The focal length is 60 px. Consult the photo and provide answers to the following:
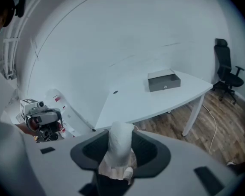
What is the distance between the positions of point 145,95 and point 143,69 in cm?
41.1

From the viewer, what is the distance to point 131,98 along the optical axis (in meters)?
0.491

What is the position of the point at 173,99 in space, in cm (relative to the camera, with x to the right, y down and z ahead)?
(28.1, 0.9, 30.2)

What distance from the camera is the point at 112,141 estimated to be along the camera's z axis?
93 mm

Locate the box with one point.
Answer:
(164, 81)

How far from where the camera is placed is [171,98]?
1.046ft

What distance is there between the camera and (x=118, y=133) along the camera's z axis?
0.095m

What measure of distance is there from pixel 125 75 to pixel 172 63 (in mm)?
639

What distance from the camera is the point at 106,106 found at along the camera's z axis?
0.545 m

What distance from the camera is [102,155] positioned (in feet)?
0.262

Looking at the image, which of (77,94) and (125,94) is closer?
(125,94)

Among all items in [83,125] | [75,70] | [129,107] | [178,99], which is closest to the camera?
[178,99]

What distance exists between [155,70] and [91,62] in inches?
29.47

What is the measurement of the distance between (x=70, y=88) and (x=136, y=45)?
0.988 meters

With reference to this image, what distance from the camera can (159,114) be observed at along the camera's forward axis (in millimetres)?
290

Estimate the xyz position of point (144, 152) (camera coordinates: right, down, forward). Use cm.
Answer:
(2.9, 7.0, 6.6)

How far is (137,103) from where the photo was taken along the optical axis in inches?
16.24

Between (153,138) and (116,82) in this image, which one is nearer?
(153,138)
